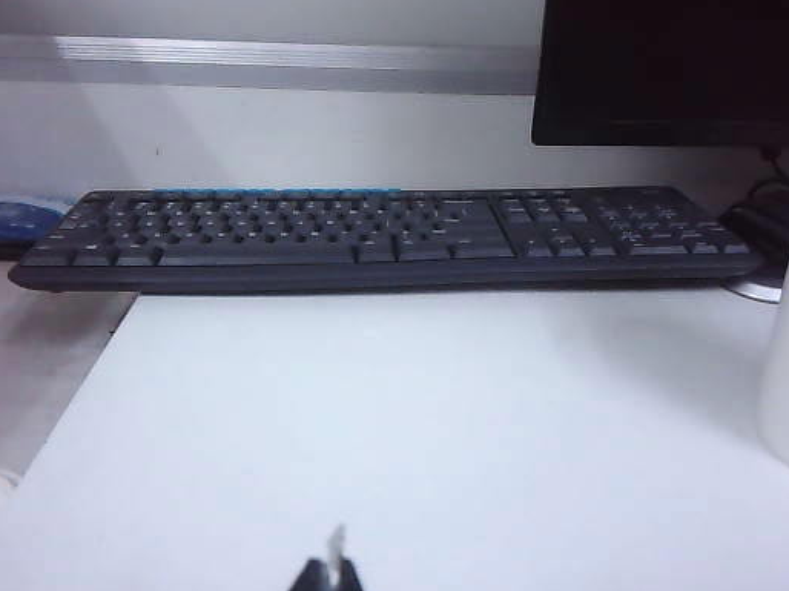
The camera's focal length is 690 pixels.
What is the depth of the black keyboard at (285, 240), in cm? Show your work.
Real size ~ 43.5 cm
Opposite edges: (37, 242), (738, 238)
Size in the image = sqrt((738 - 37)**2 + (242 - 238)**2) = 701 px
Distance = focal length * real size / size in the image = 690 * 43.5 / 701 = 42.8 cm
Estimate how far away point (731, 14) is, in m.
0.396
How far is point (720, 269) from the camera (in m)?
0.425
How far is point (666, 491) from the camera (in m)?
0.281
